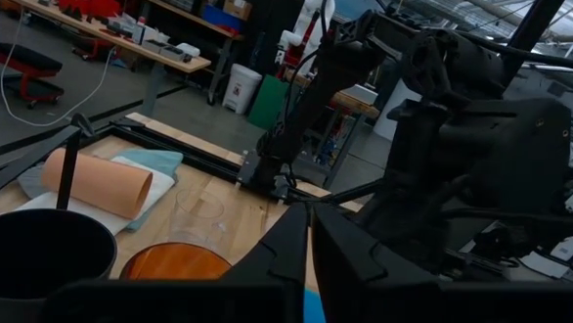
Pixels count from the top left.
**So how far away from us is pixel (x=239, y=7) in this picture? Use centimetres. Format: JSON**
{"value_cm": 499.1}

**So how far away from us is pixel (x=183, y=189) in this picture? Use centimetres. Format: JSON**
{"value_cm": 64.0}

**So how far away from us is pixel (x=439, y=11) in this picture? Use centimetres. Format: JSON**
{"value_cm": 500.1}

